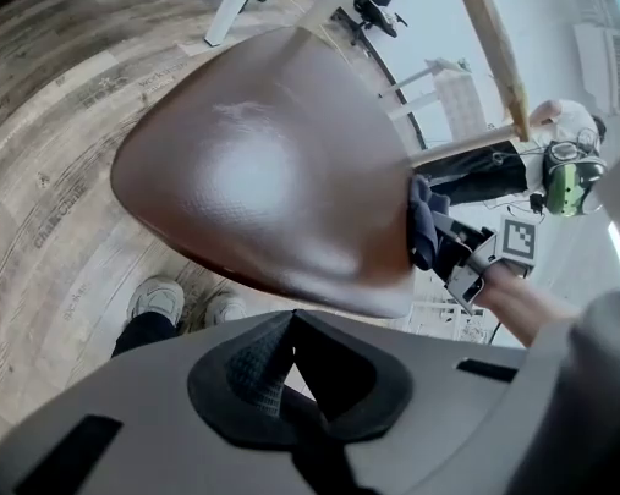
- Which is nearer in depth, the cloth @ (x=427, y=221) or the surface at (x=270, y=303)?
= cloth @ (x=427, y=221)
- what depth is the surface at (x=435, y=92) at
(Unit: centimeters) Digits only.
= 72.5
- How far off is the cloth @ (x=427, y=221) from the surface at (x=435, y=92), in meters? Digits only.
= 1.071
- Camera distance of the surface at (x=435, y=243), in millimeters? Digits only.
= 276
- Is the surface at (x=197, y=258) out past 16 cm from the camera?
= no
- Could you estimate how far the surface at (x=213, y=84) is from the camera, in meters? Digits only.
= 0.083
